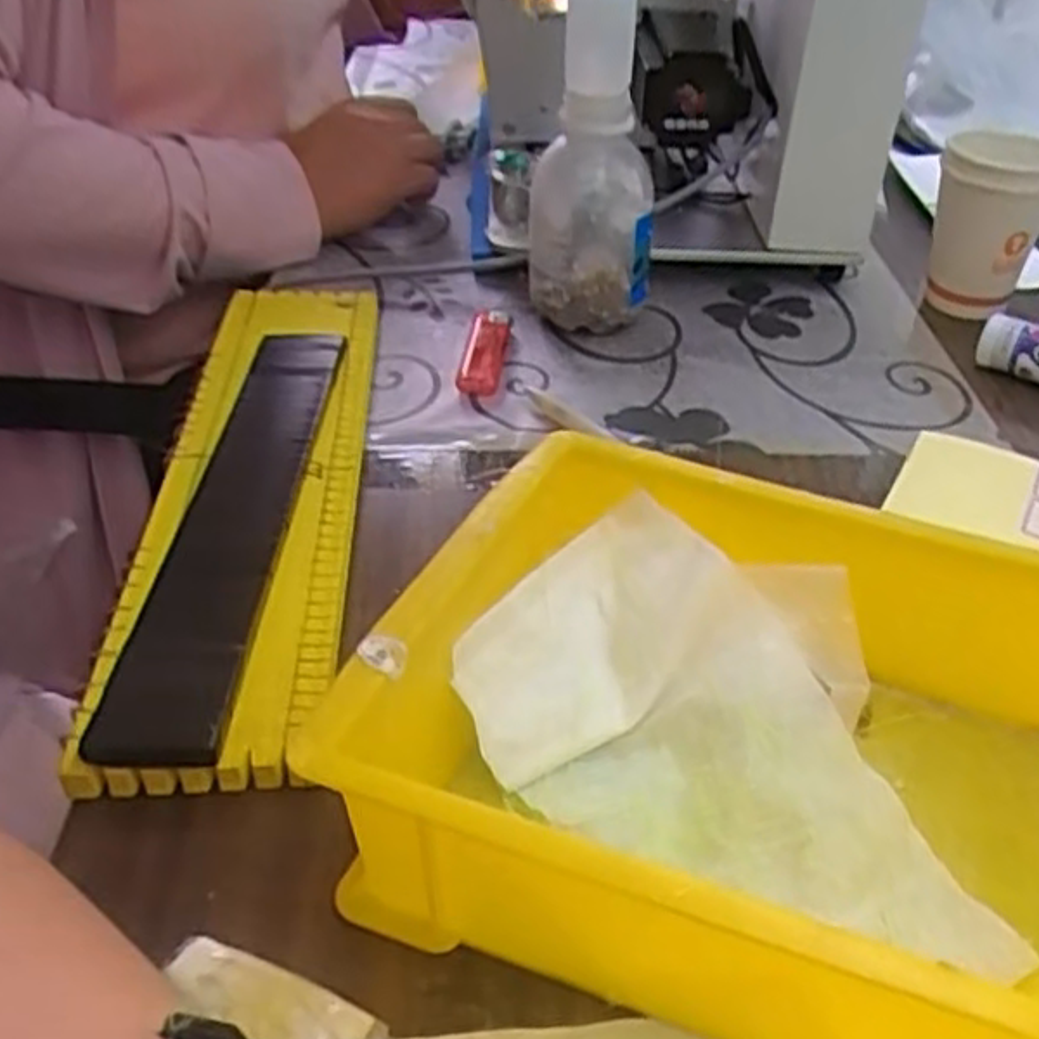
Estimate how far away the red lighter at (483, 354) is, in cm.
58.4
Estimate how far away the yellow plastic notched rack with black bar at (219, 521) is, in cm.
47.0
